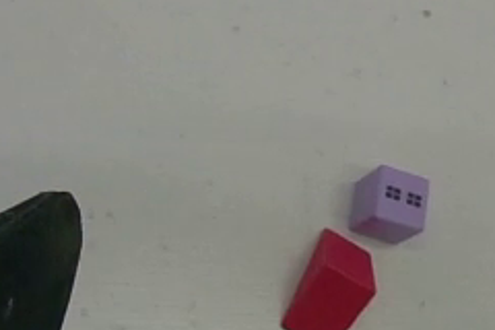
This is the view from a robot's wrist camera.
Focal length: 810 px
In this shot, the vertical image direction of the red block @ <328, 287> with respect to the purple cube @ <390, 203> is down.
For the red block @ <328, 287> to be centred across the width of the image, it must move to the left.
